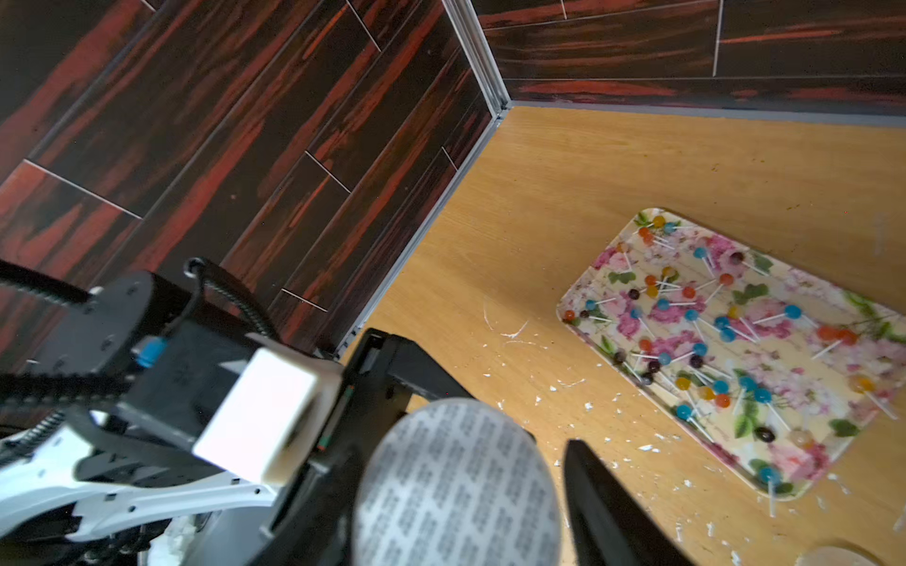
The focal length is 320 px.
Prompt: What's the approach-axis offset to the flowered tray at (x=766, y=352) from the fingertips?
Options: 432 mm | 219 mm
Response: 219 mm

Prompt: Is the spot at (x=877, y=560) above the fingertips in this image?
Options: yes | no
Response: no

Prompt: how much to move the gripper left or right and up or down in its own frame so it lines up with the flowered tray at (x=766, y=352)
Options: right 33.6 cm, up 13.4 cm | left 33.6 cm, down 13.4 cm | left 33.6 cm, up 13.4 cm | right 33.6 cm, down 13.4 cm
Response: right 33.6 cm, down 13.4 cm

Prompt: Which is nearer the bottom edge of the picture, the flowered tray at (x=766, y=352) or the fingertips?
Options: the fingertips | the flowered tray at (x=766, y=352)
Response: the fingertips

